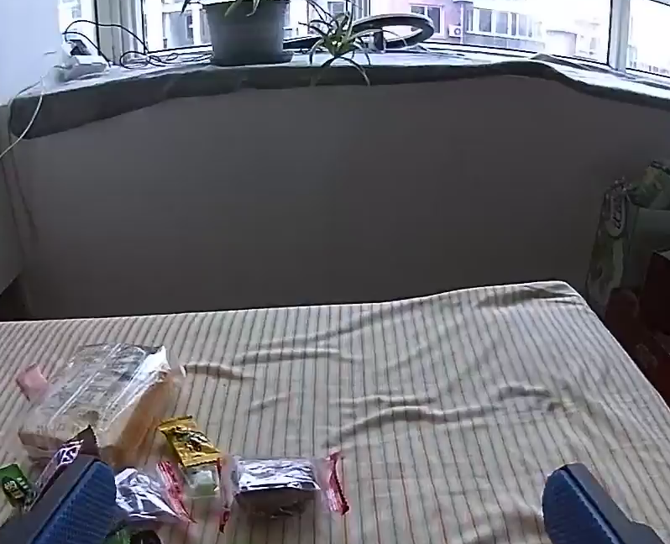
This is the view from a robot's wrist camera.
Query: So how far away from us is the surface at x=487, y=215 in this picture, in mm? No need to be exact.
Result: 882 mm.
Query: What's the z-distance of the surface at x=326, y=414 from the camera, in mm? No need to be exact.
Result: 351 mm.
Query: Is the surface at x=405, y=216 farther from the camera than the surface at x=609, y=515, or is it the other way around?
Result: The surface at x=405, y=216.
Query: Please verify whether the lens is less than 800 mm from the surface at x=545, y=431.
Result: Yes.
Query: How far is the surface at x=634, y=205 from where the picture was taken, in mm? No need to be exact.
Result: 798 mm.
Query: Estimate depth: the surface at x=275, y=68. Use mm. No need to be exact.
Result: 762 mm.
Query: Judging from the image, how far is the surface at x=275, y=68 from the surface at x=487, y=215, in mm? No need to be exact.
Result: 435 mm.
